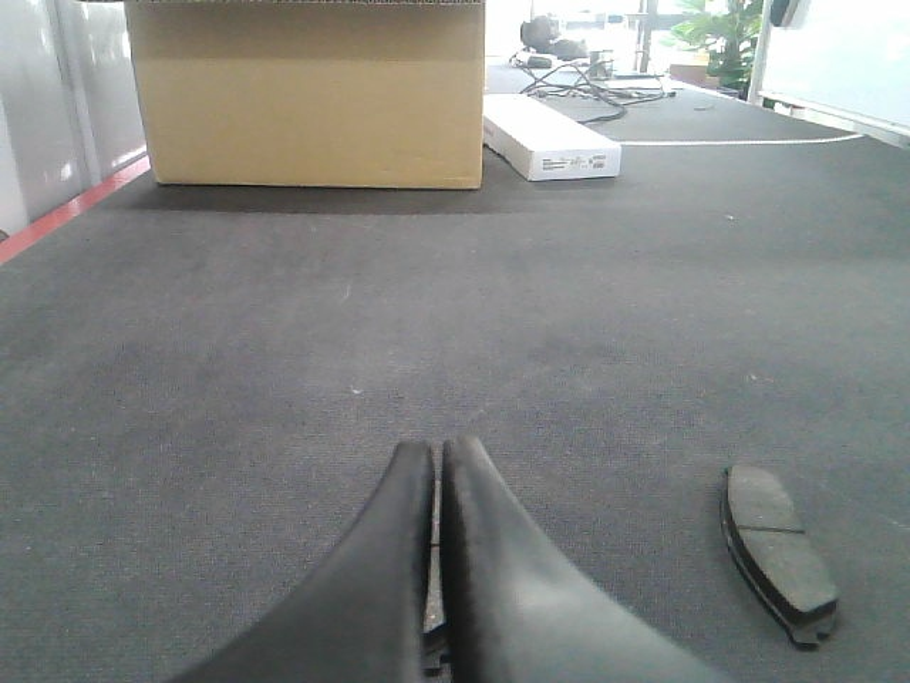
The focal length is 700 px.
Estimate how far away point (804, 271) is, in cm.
69.3
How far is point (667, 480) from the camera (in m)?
0.39
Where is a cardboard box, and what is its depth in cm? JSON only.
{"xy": [299, 91], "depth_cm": 92.7}
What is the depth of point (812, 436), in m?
0.43
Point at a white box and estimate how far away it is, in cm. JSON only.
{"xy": [548, 148], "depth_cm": 102.6}
